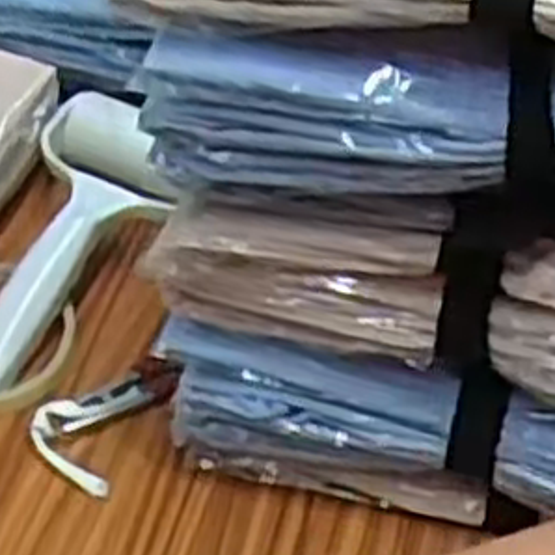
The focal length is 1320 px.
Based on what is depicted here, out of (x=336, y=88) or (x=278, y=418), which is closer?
(x=336, y=88)

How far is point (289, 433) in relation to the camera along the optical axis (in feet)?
1.874

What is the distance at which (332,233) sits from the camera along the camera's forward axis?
1.639 ft

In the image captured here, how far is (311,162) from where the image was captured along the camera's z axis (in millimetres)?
465

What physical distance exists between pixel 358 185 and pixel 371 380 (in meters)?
0.111

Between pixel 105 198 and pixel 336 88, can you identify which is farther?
pixel 105 198

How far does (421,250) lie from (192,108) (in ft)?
0.338

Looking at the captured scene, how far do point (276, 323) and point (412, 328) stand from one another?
55mm

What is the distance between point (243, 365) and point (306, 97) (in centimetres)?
15.1

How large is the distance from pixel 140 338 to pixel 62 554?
0.117m

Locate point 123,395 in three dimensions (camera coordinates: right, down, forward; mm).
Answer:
(-74, 57, 636)

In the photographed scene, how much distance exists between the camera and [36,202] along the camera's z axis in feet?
2.329

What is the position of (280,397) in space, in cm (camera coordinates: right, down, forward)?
(0.1, 5.0, 55.9)

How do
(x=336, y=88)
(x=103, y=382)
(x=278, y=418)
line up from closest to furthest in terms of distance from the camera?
(x=336, y=88) < (x=278, y=418) < (x=103, y=382)

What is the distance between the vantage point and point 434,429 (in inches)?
21.77

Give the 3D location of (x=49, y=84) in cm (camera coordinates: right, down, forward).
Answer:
(-12.5, -10.6, 71.2)

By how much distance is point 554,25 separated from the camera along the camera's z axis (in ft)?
1.315

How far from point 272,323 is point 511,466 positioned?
0.111m

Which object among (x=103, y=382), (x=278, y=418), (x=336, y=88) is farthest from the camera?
(x=103, y=382)

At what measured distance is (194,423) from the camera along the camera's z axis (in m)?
0.583

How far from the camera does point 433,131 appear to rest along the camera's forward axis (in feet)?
1.449

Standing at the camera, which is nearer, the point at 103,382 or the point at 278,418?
the point at 278,418

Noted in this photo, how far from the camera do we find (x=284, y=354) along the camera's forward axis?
55.1cm
